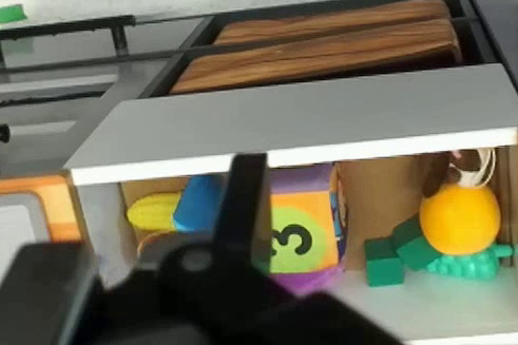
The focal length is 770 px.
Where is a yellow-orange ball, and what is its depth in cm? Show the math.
Location: (459, 214)
Edges: (420, 219), (500, 219)
Apparent size = 500 − 420 = 80 px
True size ≈ 6.5 cm
Distance = focal length × true size ÷ apparent size = 770 × 6.5 ÷ 80 = 62.6 cm
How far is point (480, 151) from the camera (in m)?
0.588
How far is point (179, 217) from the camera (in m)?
0.637
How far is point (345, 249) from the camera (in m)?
0.665
